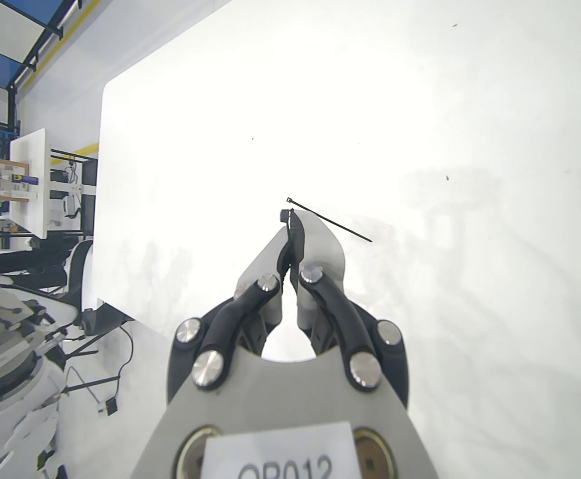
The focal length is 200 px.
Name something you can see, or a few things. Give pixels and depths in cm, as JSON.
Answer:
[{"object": "white table", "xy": [363, 113], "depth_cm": 22.5}]

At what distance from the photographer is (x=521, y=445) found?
0.523ft

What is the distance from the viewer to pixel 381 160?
21.6cm

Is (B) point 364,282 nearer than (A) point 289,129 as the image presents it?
Yes

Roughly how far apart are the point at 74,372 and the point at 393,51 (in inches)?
135.34

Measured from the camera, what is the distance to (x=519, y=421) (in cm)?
16.1

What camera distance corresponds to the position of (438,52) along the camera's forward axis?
191 millimetres

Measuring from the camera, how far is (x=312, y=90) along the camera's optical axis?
254 mm

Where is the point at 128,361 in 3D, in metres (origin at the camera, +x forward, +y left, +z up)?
(1.582, 1.377, -1.075)

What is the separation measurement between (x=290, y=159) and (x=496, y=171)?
0.695 feet

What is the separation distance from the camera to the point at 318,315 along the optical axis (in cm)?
8.3

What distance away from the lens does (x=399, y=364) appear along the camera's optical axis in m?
0.06

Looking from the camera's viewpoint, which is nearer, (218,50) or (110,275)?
(218,50)

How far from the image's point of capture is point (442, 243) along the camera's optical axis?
189 millimetres

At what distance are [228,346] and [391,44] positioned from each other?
0.958 feet

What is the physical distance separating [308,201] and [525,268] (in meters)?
0.21

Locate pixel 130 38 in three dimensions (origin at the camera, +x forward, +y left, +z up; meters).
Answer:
(1.665, 1.440, 1.535)
